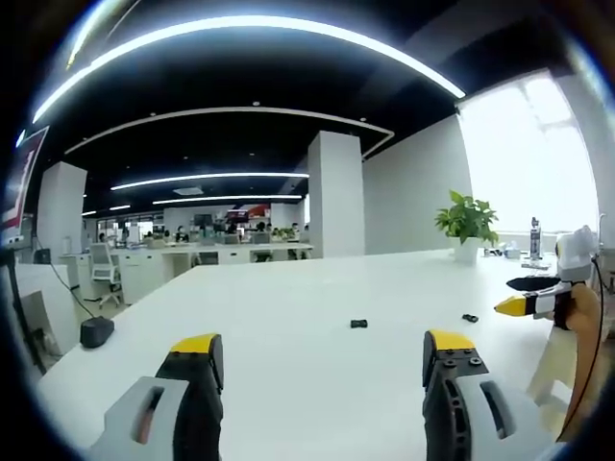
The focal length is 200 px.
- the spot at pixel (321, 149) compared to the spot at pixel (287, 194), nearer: the spot at pixel (321, 149)
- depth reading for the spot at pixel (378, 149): 3.68 m
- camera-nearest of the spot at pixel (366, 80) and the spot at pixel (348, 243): the spot at pixel (366, 80)
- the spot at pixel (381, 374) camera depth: 0.18 m
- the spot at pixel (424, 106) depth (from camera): 2.10 m
